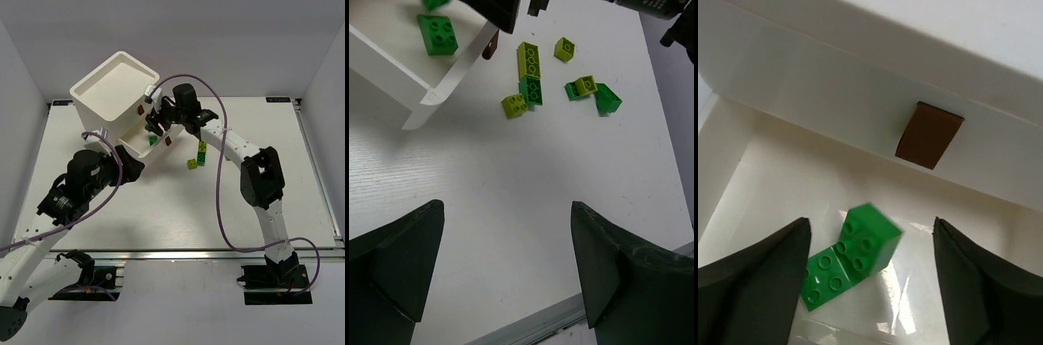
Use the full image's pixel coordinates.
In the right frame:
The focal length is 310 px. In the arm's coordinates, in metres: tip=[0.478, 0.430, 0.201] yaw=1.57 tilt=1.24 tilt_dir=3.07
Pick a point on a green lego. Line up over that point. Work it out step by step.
Green lego: at (824, 283)
Spot straight below the gripper: (857, 245)
Gap right in the picture: about -0.019 m
Gap up in the picture: about -0.024 m
Picture right, in the arm's axes = (cos(yaw), sin(yaw)) = (cos(1.57), sin(1.57)) = (0.001, 1.000)
Picture up, in the arm's axes = (-sin(yaw), cos(yaw)) = (-1.000, 0.001)
Move = gap right * picture right + gap up * picture up = -0.019 * (0.001, 1.000) + (-0.024) * (-1.000, 0.001) = (0.024, -0.019) m
Target = tip + move = (0.478, 0.430) + (0.024, -0.019) = (0.502, 0.411) m
Distance to move = sqrt(0.024^2 + (-0.019)^2) = 0.031 m
Already lined up (within 0.02 m)? 0.031 >= 0.02, so no
